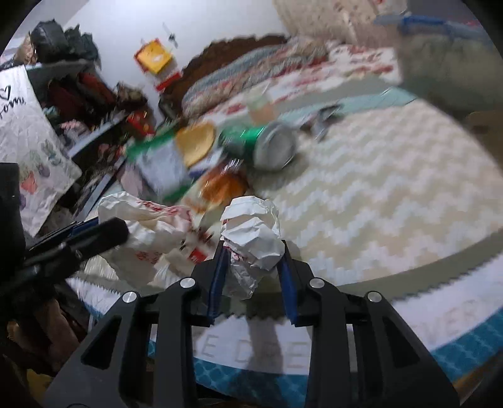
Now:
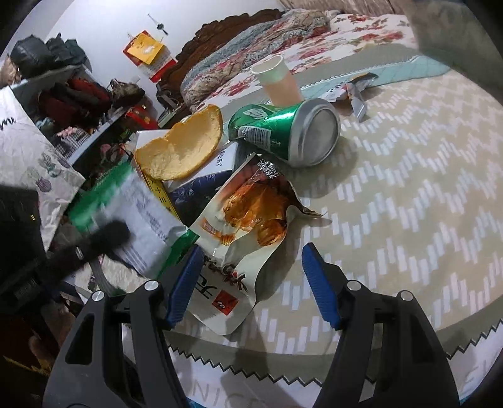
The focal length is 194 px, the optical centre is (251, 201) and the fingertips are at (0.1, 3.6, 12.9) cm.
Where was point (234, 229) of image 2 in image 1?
[207, 204]
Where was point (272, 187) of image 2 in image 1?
[236, 176]
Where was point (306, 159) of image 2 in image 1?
[269, 166]
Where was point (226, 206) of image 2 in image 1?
[203, 188]
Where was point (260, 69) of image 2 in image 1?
[250, 96]
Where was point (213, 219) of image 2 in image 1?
[194, 197]
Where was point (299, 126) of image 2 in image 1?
[263, 140]
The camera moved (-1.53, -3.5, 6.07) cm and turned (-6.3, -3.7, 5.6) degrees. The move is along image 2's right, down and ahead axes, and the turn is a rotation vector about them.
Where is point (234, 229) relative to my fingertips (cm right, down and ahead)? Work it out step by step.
In image 1: (207, 204)
Lens distortion: small
With the camera's turn undone = (207, 204) rotated by (6.3, 3.7, -5.6) degrees = (219, 186)
Shift in y = 186 - 229 = -43 px
Pixels from centre = 186 - 201 = -15 px
Depth = (focal length * move down - pixels from centre * move ahead) / shift = (194 * (-3.5) - (-15) * 6.07) / (-43) = (-679 - (-91.05)) / (-43) = -587.95 / (-43) = 13.7 cm
Right of the camera = (x - centre x) * depth / focal length = (234 - 251) * 13.7 / 194 = -1.2 cm
Down from the camera = (y - centre y) * depth / focal length = (229 - 201) * 13.7 / 194 = 2.0 cm
Offset = (right, down, depth) - fingertips = (-1.2, 2.0, 13.7) - (0.1, 3.6, 12.9) = (-1.3, -1.6, 0.8) cm
If I closed now, would that point be between the fingertips? maybe
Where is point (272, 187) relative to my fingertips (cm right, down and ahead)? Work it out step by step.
In image 1: (236, 176)
Lens distortion: small
With the camera's turn undone = (236, 176) rotated by (6.3, 3.7, -5.6) degrees = (245, 155)
Shift in y = 155 - 187 = -32 px
Pixels from centre = 155 - 201 = -46 px
Depth = (focal length * move down - pixels from centre * move ahead) / shift = (194 * (-3.5) - (-46) * 6.07) / (-32) = (-679 - (-279.22)) / (-32) = -399.78 / (-32) = 12.5 cm
Right of the camera = (x - centre x) * depth / focal length = (272 - 251) * 12.5 / 194 = 1.4 cm
Down from the camera = (y - centre y) * depth / focal length = (187 - 201) * 12.5 / 194 = -0.9 cm
Offset = (right, down, depth) - fingertips = (1.4, -0.9, 12.5) - (0.1, 3.6, 12.9) = (1.3, -4.5, -0.4) cm
If I closed now, would that point be between the fingertips? no
